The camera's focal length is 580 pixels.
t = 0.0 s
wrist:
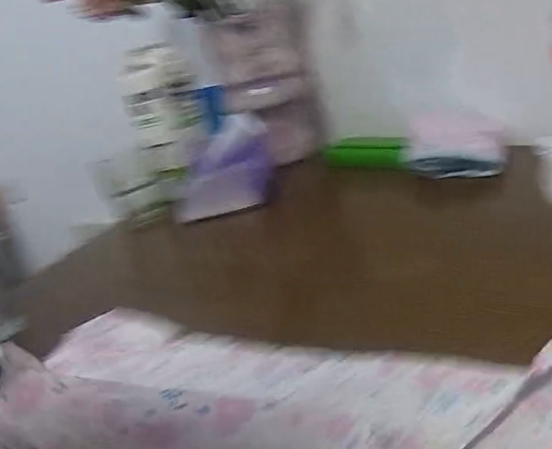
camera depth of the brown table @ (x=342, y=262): 510 millimetres
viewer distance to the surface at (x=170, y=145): 808 millimetres
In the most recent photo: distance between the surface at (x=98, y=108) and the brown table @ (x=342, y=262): 955 millimetres
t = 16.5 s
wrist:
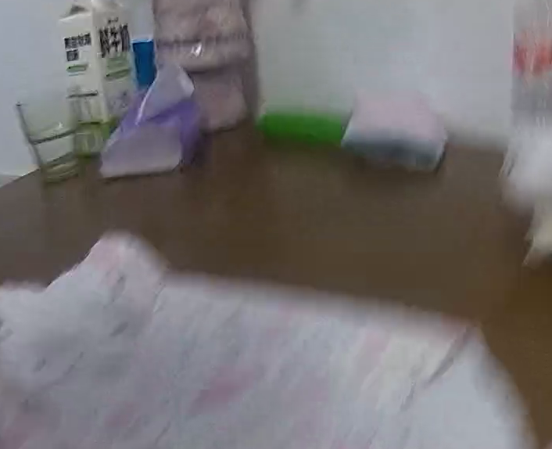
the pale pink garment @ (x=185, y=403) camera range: 288 millimetres
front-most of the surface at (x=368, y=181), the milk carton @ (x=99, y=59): The surface at (x=368, y=181)
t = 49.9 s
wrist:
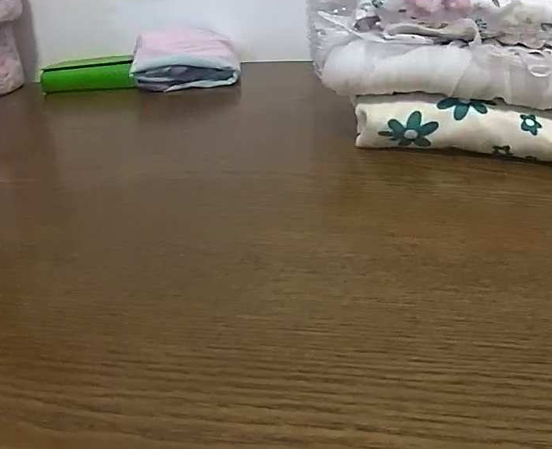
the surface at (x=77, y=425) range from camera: 177 millimetres
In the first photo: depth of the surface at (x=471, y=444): 263 millimetres
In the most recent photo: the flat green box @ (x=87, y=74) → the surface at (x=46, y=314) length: 439 millimetres
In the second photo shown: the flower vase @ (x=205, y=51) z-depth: 773 millimetres
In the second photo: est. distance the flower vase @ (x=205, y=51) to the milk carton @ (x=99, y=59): 143 millimetres
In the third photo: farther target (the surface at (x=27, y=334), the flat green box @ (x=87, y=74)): The flat green box @ (x=87, y=74)
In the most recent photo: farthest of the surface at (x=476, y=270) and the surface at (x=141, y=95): The surface at (x=141, y=95)
